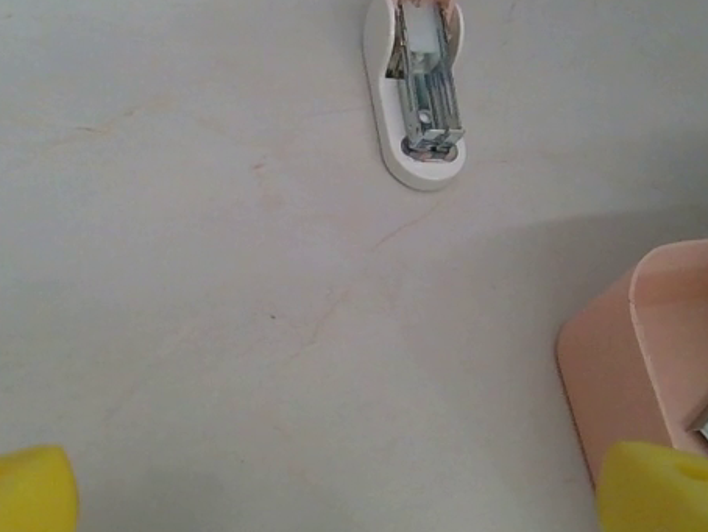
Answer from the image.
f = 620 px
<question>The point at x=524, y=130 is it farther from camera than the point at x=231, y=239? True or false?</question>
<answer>True.</answer>
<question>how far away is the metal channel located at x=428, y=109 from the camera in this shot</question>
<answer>196 millimeters.</answer>
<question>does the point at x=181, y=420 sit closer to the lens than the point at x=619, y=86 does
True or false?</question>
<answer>True.</answer>
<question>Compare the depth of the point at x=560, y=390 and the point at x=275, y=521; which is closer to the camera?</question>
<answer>The point at x=275, y=521.</answer>
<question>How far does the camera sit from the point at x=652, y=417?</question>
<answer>153 millimeters.</answer>
